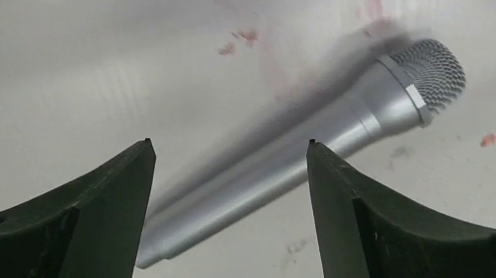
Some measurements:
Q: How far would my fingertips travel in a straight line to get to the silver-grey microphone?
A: 124 mm
